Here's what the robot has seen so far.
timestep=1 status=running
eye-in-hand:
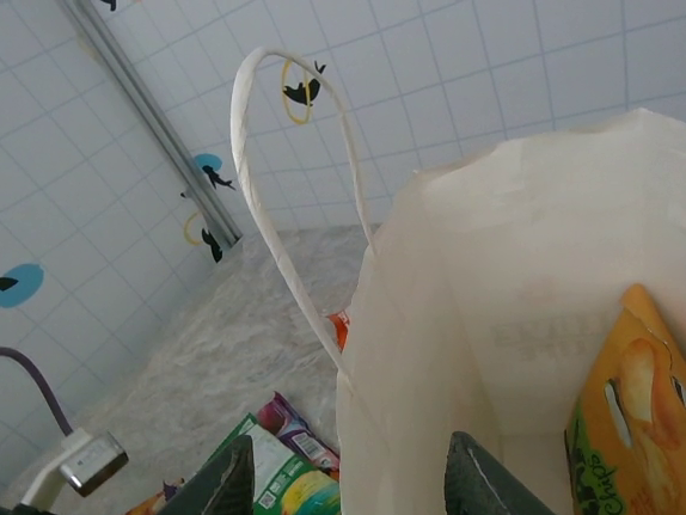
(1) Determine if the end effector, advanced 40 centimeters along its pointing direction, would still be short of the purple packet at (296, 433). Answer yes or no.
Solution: No.
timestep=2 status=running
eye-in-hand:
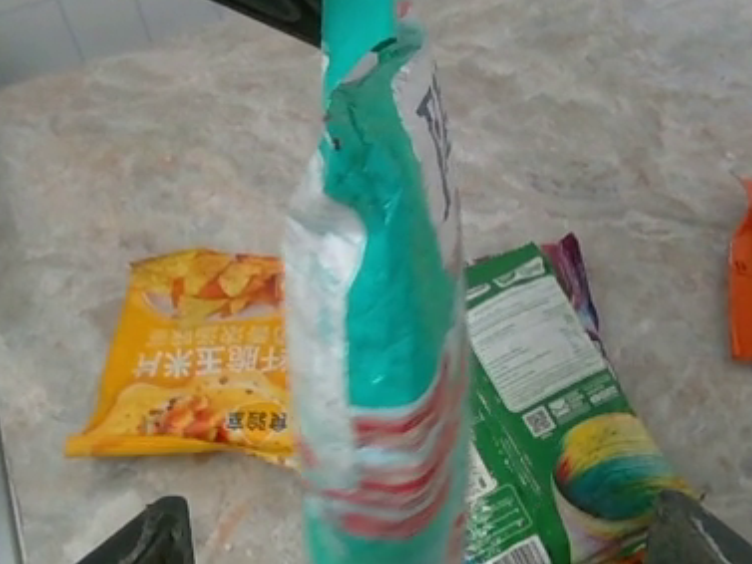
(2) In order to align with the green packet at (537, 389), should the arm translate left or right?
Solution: Right.
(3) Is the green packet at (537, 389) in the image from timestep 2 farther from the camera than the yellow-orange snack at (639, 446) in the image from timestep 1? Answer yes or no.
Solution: Yes.
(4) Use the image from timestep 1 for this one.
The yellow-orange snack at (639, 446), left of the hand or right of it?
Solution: Right.
